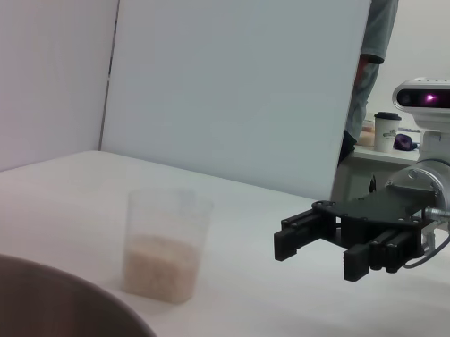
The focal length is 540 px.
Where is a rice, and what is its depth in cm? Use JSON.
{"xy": [161, 264], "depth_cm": 42.7}
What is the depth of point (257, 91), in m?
0.836
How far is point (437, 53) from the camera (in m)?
2.128
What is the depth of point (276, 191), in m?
0.837
